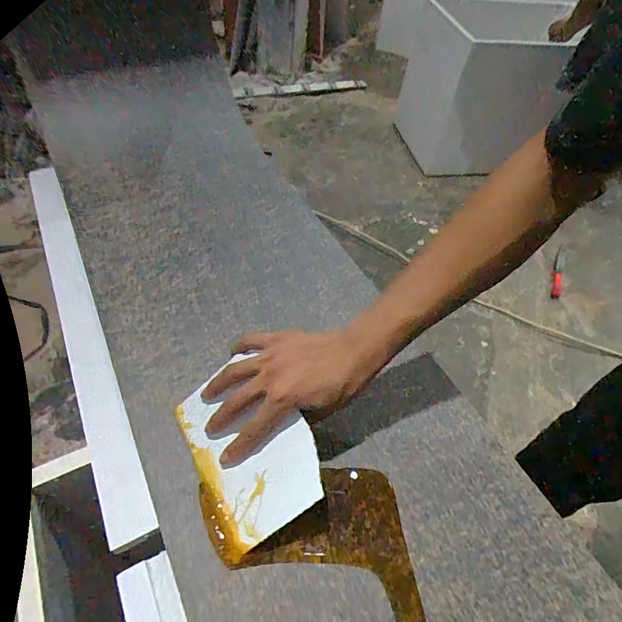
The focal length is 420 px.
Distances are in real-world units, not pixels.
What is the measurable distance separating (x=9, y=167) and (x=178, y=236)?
1.44 m

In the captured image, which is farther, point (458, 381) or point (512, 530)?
point (458, 381)

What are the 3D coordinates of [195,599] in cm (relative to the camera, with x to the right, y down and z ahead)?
(-9.3, 23.3, 34.2)

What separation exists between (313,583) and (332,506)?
0.06 metres

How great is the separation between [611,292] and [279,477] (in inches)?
58.80

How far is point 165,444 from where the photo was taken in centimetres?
42.5

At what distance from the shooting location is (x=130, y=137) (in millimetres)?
721

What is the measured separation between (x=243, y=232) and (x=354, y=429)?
341mm

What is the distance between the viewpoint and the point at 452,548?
0.37m

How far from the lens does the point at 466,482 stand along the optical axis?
40.7cm

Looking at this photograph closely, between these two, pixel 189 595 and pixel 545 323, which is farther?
pixel 545 323

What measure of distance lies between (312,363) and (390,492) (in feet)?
0.49

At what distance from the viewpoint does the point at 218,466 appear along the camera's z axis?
0.39m

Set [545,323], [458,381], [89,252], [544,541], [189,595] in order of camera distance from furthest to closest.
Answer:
[545,323], [458,381], [89,252], [544,541], [189,595]

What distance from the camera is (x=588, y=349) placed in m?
1.20

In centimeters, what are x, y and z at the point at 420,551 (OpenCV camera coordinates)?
(9.6, 21.1, 37.0)

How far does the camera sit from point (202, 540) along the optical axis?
0.37 meters

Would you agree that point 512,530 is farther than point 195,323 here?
No

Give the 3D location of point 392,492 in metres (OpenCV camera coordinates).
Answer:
(0.077, 0.172, 0.401)

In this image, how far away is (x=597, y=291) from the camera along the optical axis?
141.3 centimetres

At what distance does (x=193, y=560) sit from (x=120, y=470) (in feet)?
0.37

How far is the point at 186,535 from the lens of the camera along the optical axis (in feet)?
1.21

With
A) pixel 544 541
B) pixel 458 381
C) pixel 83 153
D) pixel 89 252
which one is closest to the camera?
pixel 544 541
